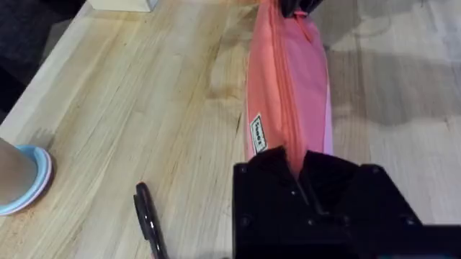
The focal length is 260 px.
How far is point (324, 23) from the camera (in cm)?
35.9
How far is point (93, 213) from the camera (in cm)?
26.7
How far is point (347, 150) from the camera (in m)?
0.263
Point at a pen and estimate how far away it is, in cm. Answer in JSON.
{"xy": [148, 223], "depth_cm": 24.6}
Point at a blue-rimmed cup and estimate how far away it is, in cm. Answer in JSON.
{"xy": [21, 179], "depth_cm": 26.8}
